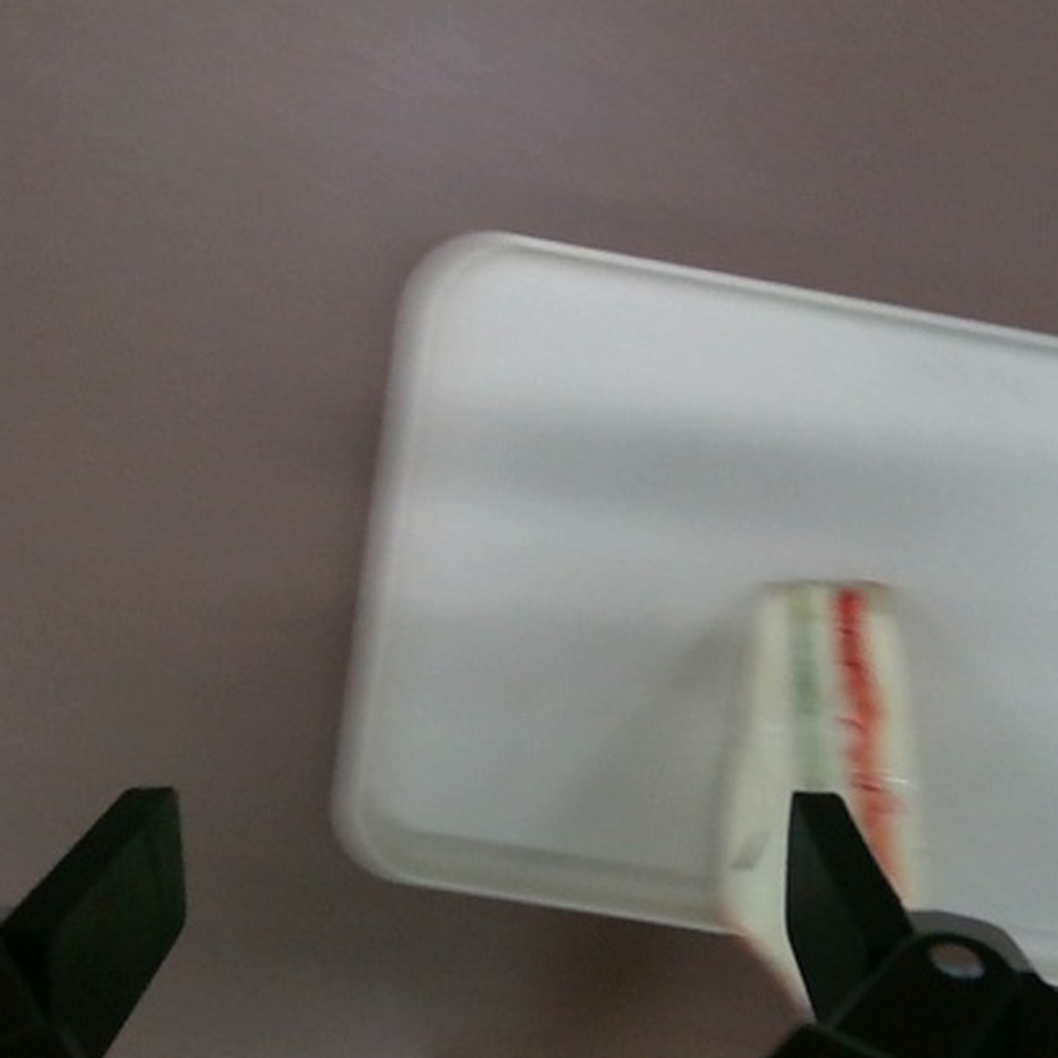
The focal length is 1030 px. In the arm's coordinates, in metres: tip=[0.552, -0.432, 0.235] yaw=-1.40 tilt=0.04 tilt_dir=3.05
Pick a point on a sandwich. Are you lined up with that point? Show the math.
Sandwich: pixel (839, 701)
Spot straight below the gripper: (540, 487)
Error right in the image: about 0.118 m
Error up in the image: about -0.088 m
Image right, in the arm's axes = (cos(yaw), sin(yaw)) = (cos(-1.40), sin(-1.40)) = (0.170, -0.985)
Image up, in the arm's axes = (-sin(yaw), cos(yaw)) = (0.985, 0.170)
Move = error right * image right + error up * image up = 0.118 * (0.170, -0.985) + (-0.088) * (0.985, 0.170) = (-0.067, -0.131) m
New position = tip + move = (0.552, -0.432) + (-0.067, -0.131) = (0.485, -0.563) m
Length of the move = sqrt((-0.067)^2 + (-0.131)^2) = 0.147 m
Lined up (within 0.02 m)? 0.147 >= 0.02, so no
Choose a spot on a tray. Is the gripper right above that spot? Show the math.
Tray: pixel (589, 491)
Spot straight below the gripper: (540, 487)
Error right in the image: about 0.019 m
Error up in the image: about -0.002 m
Image right, in the arm's axes = (cos(yaw), sin(yaw)) = (cos(-1.40), sin(-1.40)) = (0.170, -0.985)
Image up, in the arm's axes = (-sin(yaw), cos(yaw)) = (0.985, 0.170)
Move = error right * image right + error up * image up = 0.019 * (0.170, -0.985) + (-0.002) * (0.985, 0.170) = (0.001, -0.019) m
New position = tip + move = (0.552, -0.432) + (0.001, -0.019) = (0.553, -0.451) m
Length of the move = sqrt(0.001^2 + (-0.019)^2) = 0.019 m
Lined up (within 0.02 m)? 0.019 < 0.02, so yes
